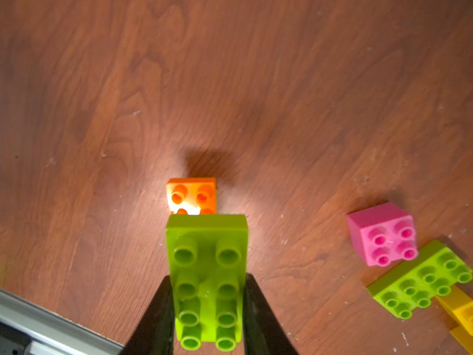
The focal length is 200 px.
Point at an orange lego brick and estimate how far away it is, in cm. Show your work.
Location: (192, 194)
Endpoints: (167, 196), (216, 195)
Size in pixels = sqrt((216 - 167)^2 + (196 - 195)^2) = 49 px
Real size: about 3.1 cm
Distance = focal length * real size / size in pixels = 200 * 3.1 / 49 = 12.7 cm
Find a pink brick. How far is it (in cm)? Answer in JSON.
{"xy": [381, 226], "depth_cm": 13.5}
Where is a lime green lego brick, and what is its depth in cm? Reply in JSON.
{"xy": [424, 277], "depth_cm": 15.0}
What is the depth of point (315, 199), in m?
0.15
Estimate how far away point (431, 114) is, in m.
0.13
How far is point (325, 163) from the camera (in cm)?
14.5
